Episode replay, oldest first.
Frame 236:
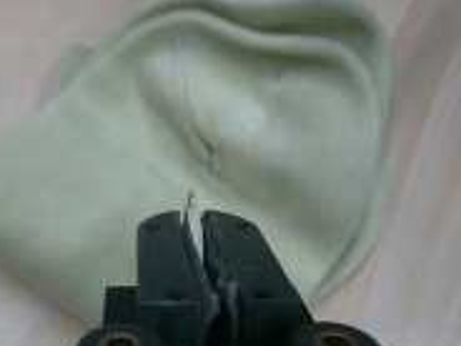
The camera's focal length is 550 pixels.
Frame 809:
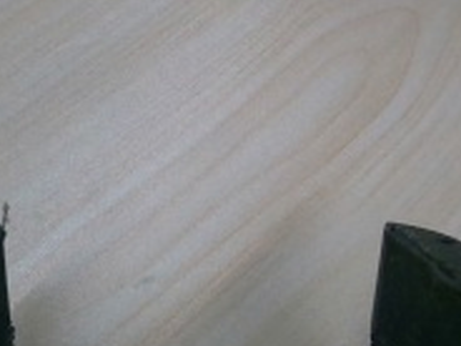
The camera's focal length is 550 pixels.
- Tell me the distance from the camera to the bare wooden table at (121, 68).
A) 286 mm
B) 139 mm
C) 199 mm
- B)
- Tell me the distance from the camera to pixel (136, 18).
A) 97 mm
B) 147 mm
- B)
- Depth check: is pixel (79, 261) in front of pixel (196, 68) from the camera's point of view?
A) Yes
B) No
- A)
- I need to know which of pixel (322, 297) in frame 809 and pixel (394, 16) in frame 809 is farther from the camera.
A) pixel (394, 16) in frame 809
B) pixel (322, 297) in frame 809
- A)
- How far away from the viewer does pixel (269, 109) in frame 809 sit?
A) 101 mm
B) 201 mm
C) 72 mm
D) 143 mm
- D)
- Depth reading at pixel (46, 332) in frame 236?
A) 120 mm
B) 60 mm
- A)
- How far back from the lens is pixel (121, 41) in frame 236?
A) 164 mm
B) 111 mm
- A)
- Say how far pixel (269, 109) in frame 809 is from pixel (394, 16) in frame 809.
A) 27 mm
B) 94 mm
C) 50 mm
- C)
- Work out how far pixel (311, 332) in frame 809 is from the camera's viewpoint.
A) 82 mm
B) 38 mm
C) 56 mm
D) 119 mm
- D)
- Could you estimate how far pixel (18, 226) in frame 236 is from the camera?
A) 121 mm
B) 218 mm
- A)
